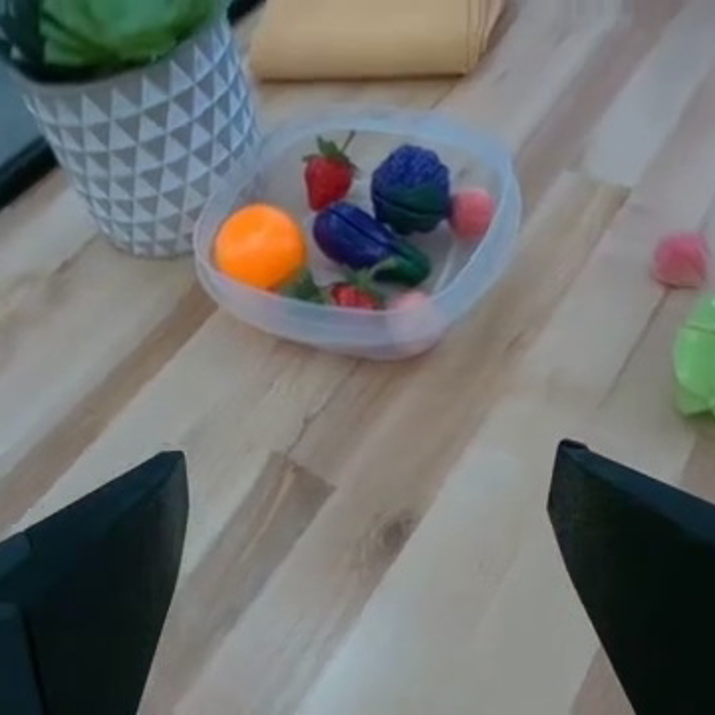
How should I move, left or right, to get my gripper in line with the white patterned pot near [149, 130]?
From what I can see, left.
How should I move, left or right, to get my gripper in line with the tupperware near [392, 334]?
From what I can see, right.
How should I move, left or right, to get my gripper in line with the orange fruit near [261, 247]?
From what I can see, left.
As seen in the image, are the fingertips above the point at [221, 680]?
Yes.
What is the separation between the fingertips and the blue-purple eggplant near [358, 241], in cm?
About 27.8 centimeters straight-line.
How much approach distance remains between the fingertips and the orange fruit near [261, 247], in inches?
10.2 inches more.
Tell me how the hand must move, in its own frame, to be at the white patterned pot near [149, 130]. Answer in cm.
You'd move 9.8 centimeters to the left, 5.6 centimeters up and 28.6 centimeters forward.
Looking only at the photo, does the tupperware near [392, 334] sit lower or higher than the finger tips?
The tupperware near [392, 334] is higher in the photo.
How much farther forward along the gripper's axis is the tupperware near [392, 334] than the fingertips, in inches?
It's 8.1 inches.
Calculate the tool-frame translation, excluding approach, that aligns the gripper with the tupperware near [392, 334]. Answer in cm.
The in-plane displacement from the gripper axis to the tupperware near [392, 334] amounts to 3.2 centimeters to the right and 3.9 centimeters down.
